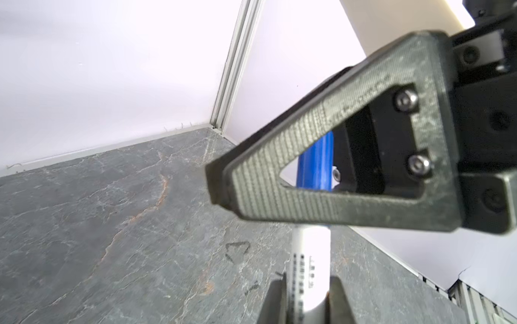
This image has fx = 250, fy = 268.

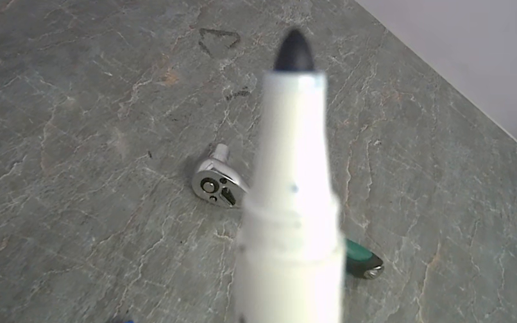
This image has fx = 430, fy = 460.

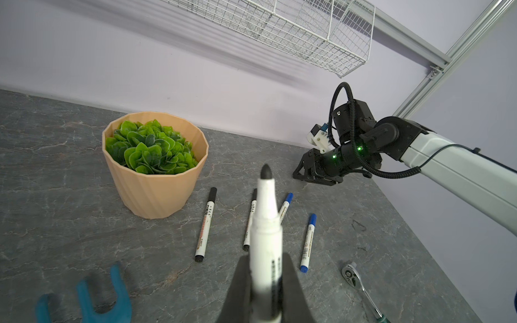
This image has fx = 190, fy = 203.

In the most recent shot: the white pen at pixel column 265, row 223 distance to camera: 6.6cm
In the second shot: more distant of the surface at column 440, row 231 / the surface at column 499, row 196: The surface at column 499, row 196
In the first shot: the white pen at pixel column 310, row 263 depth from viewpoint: 8.0cm
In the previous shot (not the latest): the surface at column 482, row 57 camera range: 56.2cm
